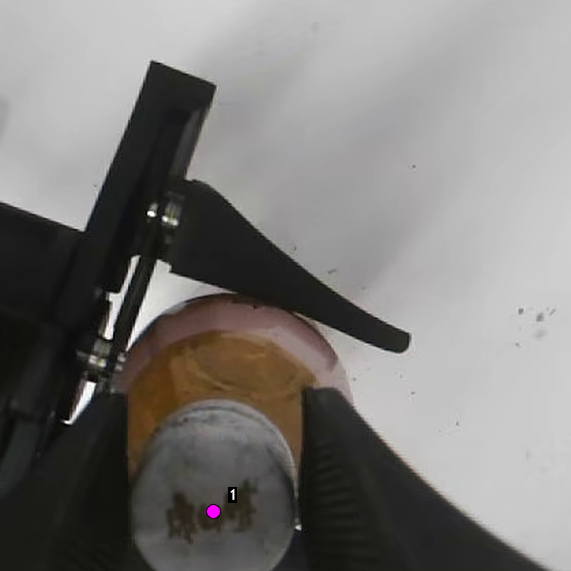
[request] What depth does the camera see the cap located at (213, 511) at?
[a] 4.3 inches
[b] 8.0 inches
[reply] [a]
